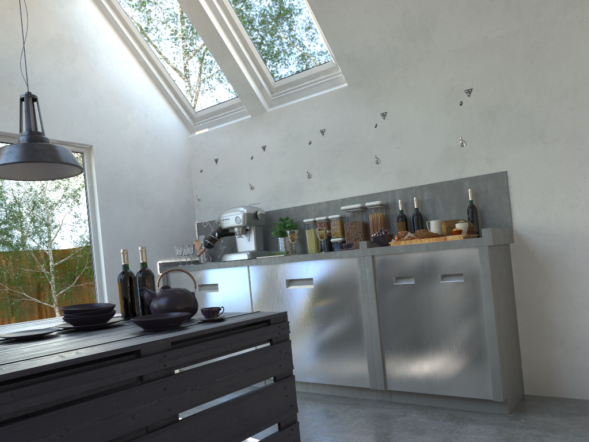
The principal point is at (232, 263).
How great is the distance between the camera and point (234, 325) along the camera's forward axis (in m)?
1.91

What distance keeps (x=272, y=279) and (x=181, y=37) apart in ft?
7.58

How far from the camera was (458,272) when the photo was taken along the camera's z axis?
3.02 meters

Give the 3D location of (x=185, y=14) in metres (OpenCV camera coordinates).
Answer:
(-0.37, -2.11, 4.26)

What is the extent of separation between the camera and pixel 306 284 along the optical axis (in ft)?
12.3

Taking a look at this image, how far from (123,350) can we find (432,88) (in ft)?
10.2

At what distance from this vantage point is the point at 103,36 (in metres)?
4.42

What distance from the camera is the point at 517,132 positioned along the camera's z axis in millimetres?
3258

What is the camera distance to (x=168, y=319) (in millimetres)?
1824

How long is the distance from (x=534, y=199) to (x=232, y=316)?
2.32 meters

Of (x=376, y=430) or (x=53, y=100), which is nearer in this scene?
(x=376, y=430)

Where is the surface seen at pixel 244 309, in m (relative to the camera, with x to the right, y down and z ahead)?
(0.09, 0.37, 4.11)

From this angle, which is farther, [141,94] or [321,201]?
[141,94]

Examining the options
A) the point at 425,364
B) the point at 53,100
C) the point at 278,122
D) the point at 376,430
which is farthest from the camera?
the point at 278,122

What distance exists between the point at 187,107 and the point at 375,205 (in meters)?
2.26

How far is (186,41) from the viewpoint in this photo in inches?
176

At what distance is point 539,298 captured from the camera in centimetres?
323

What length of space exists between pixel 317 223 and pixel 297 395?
1.36m

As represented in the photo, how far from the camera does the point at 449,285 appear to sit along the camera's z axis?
3063mm

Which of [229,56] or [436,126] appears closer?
[436,126]

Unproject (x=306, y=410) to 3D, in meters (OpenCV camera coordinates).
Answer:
(0.49, 0.99, 3.38)

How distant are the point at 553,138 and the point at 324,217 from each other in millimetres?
1601

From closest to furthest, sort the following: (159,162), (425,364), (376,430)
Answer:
(376,430) < (425,364) < (159,162)
